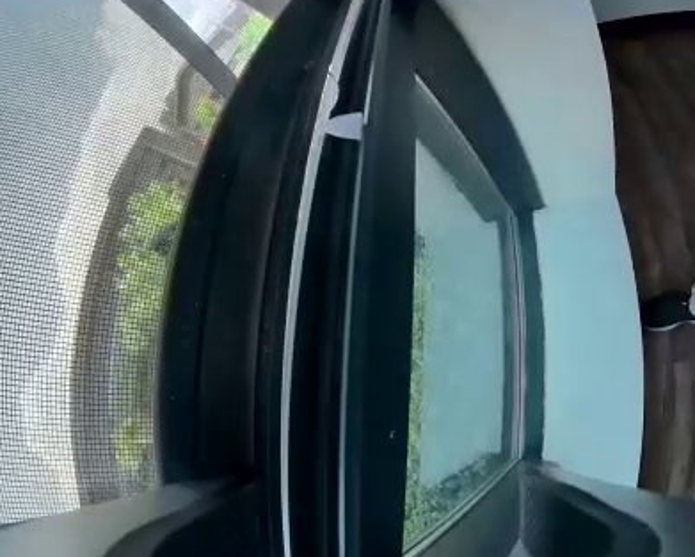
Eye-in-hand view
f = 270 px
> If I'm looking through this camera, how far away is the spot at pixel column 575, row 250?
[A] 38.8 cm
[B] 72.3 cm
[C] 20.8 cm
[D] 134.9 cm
[B] 72.3 cm
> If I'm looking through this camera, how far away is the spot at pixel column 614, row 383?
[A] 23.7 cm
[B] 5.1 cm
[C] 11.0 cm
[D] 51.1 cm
[D] 51.1 cm
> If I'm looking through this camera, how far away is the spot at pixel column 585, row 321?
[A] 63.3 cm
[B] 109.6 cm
[A] 63.3 cm
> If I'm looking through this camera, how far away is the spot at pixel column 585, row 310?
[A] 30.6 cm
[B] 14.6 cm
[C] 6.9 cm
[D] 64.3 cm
[D] 64.3 cm
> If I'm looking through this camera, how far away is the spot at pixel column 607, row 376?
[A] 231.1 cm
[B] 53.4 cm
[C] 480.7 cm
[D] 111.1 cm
[B] 53.4 cm
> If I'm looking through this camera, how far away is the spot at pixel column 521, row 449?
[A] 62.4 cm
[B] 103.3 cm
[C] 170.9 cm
[A] 62.4 cm
